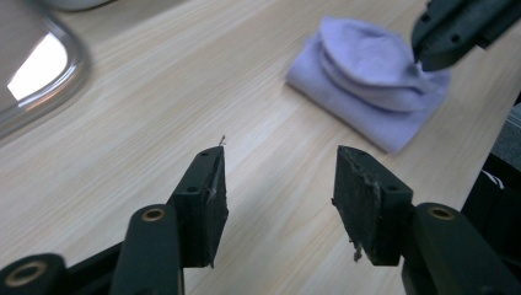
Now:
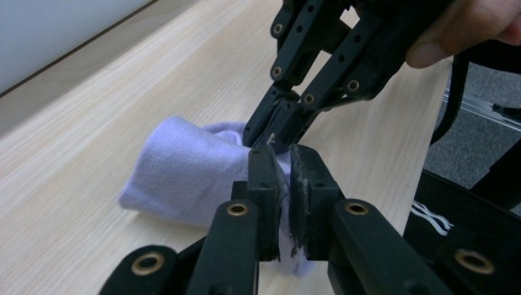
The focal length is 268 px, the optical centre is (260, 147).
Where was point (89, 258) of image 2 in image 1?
[245, 103]
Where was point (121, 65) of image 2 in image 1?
out of view
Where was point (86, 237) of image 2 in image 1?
[242, 89]
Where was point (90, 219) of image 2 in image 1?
[243, 77]
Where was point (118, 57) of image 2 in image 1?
out of view
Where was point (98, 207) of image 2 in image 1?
[249, 71]
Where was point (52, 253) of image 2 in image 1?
[217, 93]
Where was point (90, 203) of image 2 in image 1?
[242, 67]
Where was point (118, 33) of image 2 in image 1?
out of view
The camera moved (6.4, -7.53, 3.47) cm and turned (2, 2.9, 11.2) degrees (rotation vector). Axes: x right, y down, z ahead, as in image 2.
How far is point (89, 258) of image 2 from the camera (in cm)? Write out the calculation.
In image 1: (245, 103)
Lens distortion: small
Corrected for the turn = (245, 103) rotated by (-2, -2.9, -11.2) degrees = (224, 117)
Parallax in y = 117 - 258 = -141 px
Pixels from centre = 117 - 147 = -30 px
Depth = (focal length * move down - pixels from centre * move ahead) / parallax = (268 * (-7.53) - (-30) * 3.47) / (-141) = (-2018.04 - (-104.1)) / (-141) = -1913.94 / (-141) = 13.6 cm
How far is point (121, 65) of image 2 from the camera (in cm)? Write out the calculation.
In image 1: out of view, so can't triangulate
Depth: about 20.4 cm
